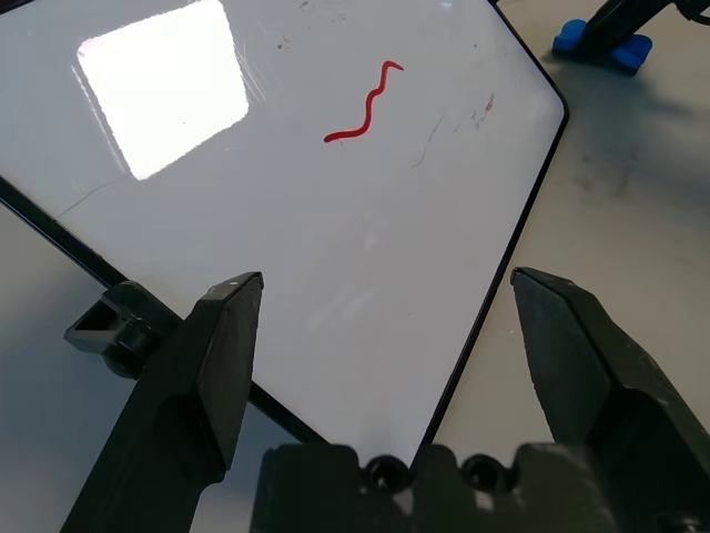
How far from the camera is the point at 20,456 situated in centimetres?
8.8

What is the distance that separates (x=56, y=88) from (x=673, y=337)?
15.5 centimetres

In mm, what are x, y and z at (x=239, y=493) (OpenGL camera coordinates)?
(-23, -45, -87)

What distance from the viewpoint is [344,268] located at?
8.3 cm

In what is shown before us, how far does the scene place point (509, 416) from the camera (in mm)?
107

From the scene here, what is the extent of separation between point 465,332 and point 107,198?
7.4 cm

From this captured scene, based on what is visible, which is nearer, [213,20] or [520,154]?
[213,20]

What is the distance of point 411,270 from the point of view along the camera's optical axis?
9.3cm

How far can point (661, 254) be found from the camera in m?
0.138

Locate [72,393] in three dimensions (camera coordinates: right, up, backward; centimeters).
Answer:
(-6.2, -2.7, -9.5)

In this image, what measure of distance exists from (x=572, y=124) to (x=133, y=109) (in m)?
0.149

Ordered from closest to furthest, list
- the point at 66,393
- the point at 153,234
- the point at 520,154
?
the point at 153,234, the point at 66,393, the point at 520,154

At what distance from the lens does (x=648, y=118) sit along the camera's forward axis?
0.171m

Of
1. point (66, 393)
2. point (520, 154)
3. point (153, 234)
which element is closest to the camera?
point (153, 234)

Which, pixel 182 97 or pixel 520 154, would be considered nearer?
pixel 182 97

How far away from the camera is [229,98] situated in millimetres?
78

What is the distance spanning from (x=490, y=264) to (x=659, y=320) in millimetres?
59

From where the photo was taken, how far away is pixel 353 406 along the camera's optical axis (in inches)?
2.96

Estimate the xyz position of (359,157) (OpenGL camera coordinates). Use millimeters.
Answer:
(1, 24, -94)

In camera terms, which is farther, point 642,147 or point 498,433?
point 642,147

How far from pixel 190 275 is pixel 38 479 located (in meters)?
0.061

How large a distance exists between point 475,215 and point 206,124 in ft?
0.224

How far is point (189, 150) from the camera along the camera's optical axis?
0.071 meters
